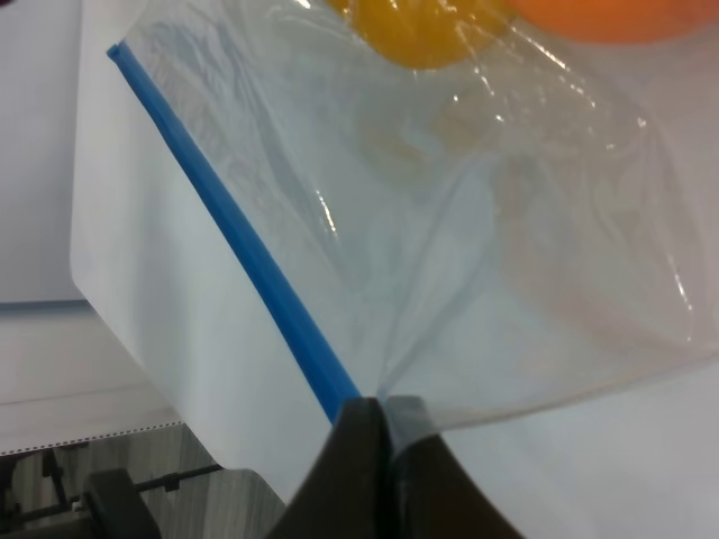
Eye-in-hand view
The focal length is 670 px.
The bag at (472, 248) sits 26.1 cm from the camera.
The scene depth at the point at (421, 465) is 9.2 cm.
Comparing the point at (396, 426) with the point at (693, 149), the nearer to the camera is the point at (396, 426).
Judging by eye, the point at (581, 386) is 22.8 cm from the camera.
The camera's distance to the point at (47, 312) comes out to 93.0 cm.
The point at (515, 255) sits 24.7 cm from the camera.
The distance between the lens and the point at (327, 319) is 33.4 cm.
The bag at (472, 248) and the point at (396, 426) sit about 16.5 cm from each other.
